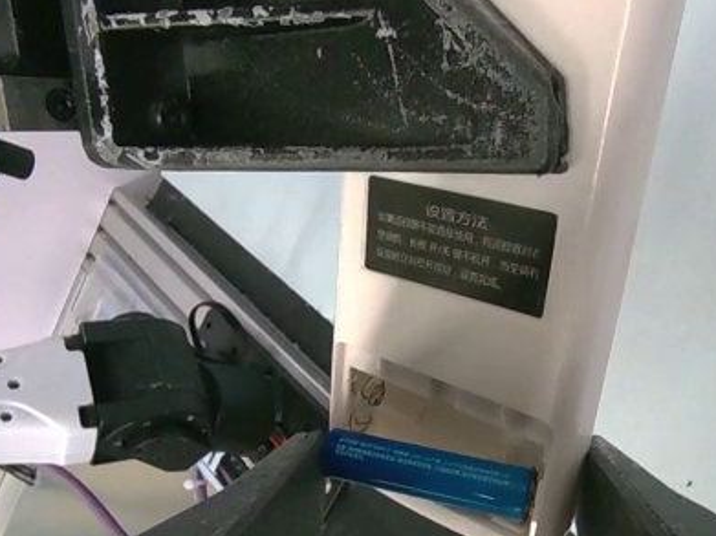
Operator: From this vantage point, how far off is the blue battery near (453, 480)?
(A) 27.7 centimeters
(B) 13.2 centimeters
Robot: (B) 13.2 centimeters
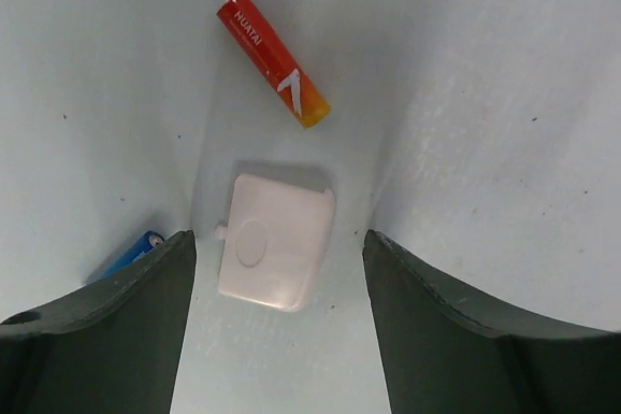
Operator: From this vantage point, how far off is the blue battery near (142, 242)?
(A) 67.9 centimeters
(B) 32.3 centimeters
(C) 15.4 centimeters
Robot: (C) 15.4 centimeters
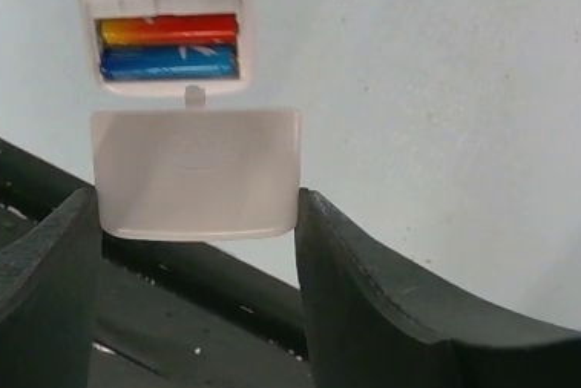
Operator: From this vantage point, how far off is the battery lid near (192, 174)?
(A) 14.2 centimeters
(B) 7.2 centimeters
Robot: (A) 14.2 centimeters
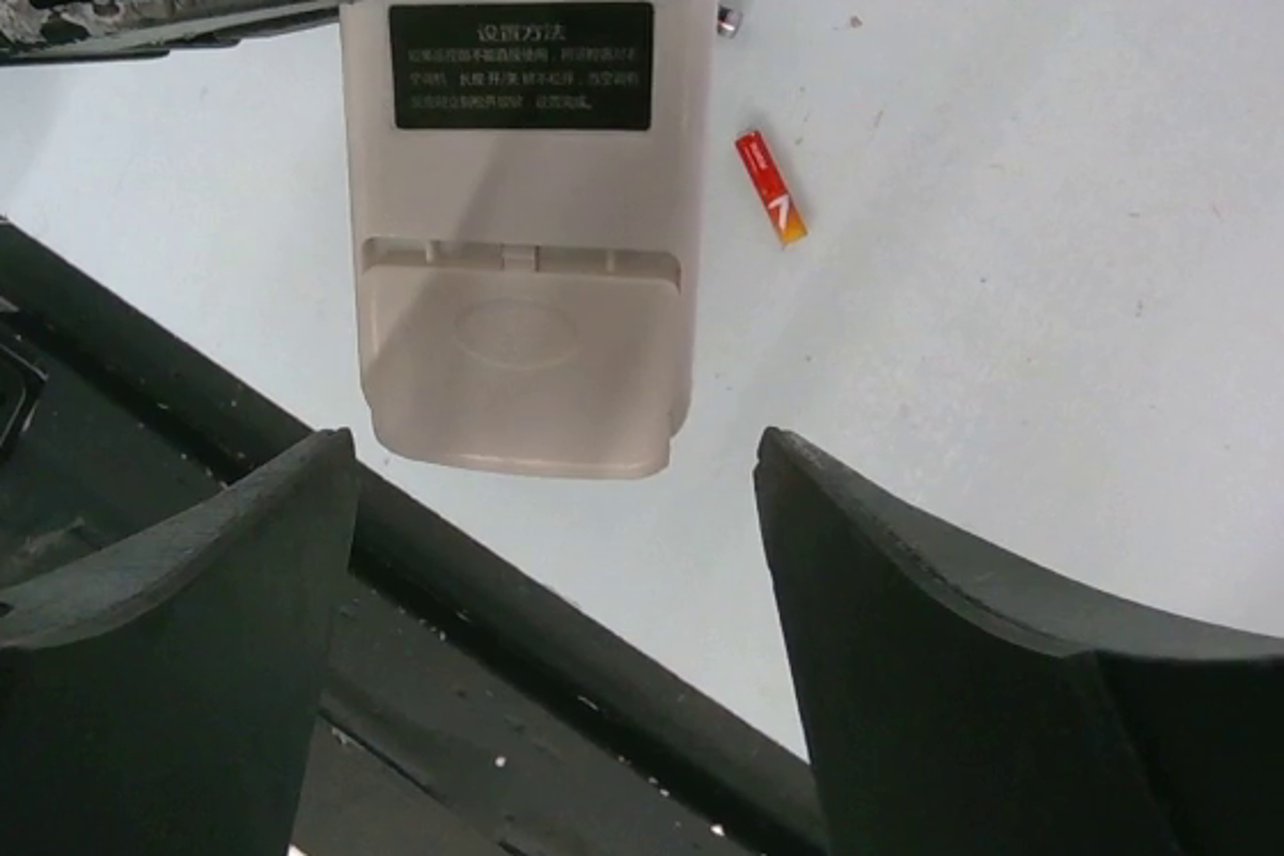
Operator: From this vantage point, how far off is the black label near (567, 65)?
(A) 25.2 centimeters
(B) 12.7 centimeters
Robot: (B) 12.7 centimeters
